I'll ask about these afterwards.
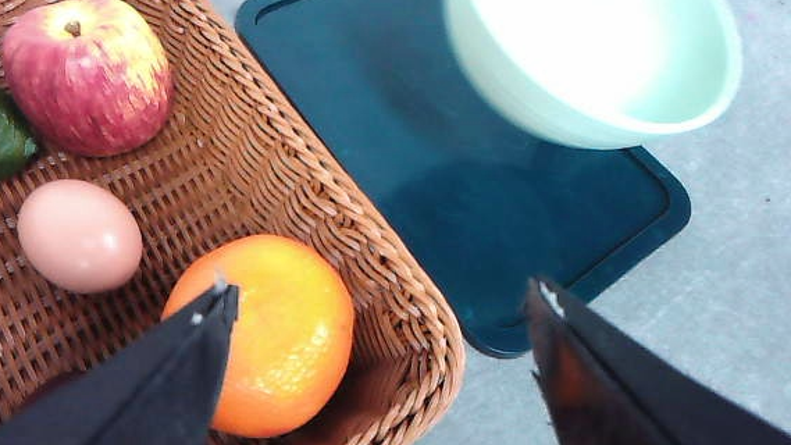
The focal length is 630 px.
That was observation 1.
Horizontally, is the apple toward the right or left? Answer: left
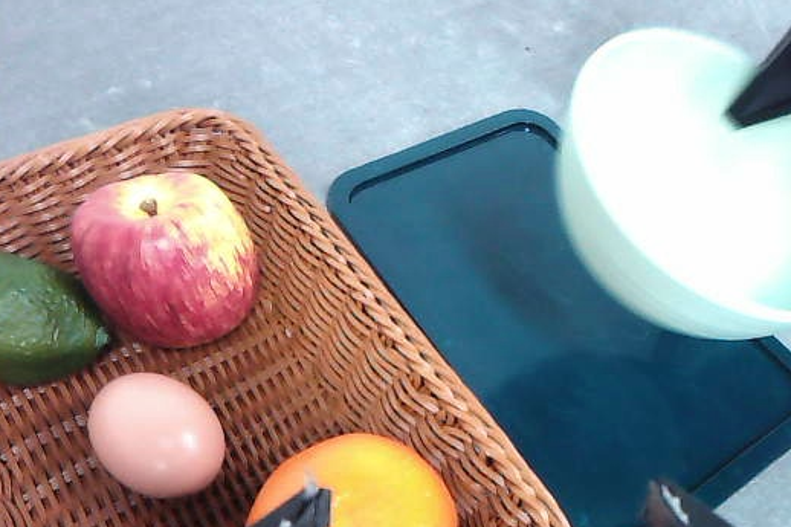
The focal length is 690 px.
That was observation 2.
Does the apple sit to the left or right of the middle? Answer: left
